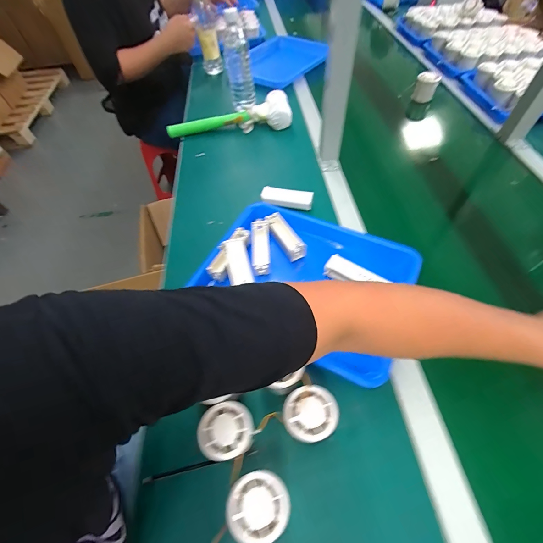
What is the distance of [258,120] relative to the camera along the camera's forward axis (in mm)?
749

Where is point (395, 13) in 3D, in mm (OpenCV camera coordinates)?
(514, -1072, 1163)

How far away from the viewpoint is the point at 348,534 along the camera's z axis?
1.008ft

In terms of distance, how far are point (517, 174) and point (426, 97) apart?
315mm

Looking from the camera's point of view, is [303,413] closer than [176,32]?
Yes

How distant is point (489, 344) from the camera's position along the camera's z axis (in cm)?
28.0

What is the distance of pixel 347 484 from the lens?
0.330m

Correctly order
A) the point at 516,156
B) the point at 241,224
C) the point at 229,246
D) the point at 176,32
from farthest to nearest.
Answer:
the point at 176,32, the point at 516,156, the point at 241,224, the point at 229,246

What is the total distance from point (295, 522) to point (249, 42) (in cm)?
119.3

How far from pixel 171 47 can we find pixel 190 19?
0.441ft

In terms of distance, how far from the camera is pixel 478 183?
2.594ft

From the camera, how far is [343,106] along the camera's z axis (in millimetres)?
564

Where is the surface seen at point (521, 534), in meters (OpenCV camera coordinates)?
(0.324, 0.340, 0.362)

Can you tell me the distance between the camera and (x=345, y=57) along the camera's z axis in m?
0.484

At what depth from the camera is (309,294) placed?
0.243 meters

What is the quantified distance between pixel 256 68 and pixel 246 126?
0.381m

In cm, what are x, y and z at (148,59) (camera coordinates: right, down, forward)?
(-44.7, -76.9, 101.5)

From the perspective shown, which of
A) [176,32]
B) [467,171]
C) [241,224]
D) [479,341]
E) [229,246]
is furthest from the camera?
[176,32]

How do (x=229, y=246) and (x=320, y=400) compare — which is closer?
(x=320, y=400)

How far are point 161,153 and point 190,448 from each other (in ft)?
4.457

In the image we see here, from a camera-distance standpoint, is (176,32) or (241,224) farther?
(176,32)

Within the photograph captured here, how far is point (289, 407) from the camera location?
0.334m

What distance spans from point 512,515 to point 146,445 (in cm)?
49.7
